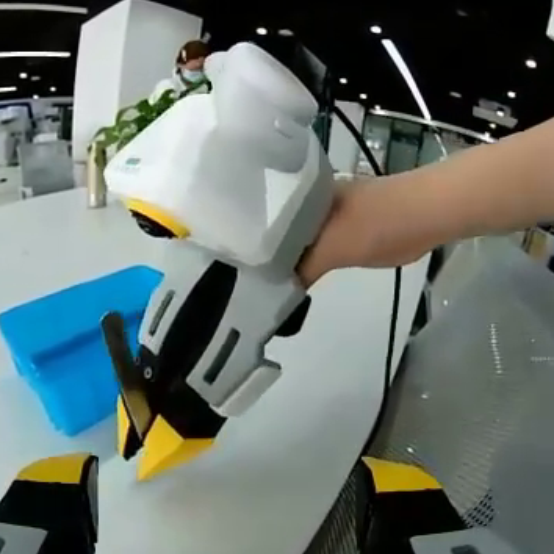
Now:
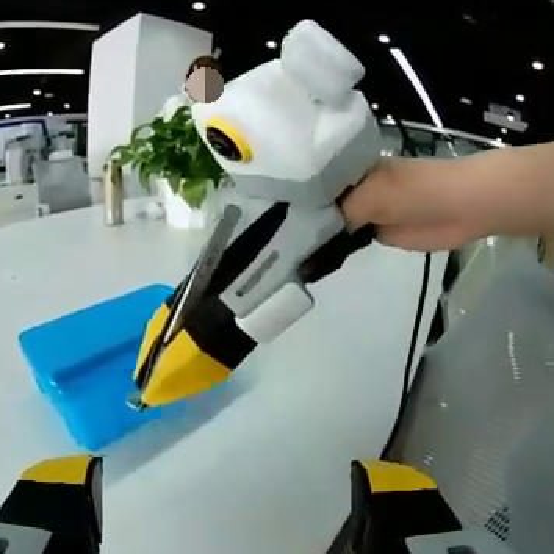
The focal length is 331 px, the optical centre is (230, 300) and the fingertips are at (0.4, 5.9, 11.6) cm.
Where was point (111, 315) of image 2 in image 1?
[90, 297]
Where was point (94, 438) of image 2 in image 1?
[73, 422]
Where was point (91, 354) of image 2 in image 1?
[70, 336]
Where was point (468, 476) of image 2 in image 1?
[454, 468]
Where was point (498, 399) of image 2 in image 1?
[482, 392]
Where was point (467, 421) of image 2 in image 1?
[451, 413]
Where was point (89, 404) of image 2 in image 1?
[68, 386]
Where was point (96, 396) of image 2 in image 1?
[75, 378]
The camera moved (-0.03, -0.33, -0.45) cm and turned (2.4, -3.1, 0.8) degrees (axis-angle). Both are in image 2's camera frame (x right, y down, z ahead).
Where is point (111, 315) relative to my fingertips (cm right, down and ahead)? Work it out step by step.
Match in image 1: (90, 297)
Lens distortion: small
With the camera's turn undone = (90, 297) rotated by (-2.4, 3.1, -0.8) degrees = (111, 313)
Shift in y = 313 - 315 = -2 px, too small to triangulate
Depth by eye ≈ 31.6 cm
Right of the camera ≈ -11.8 cm
Down from the camera ≈ 1.5 cm
From the fingertips = (right, down, depth) - fingertips = (-11.8, 1.5, 31.6) - (0.4, 5.9, 11.6) = (-12.2, -4.4, 20.0) cm
Between the fingers? no
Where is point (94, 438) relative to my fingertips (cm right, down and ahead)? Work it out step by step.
Match in image 1: (73, 422)
Lens distortion: too large to triangulate
Depth by eye ≈ 20.4 cm
Right of the camera ≈ -9.5 cm
Down from the camera ≈ 9.7 cm
From the fingertips = (right, down, depth) - fingertips = (-9.5, 9.7, 20.4) - (0.4, 5.9, 11.6) = (-9.9, 3.8, 8.8) cm
Between the fingers? no
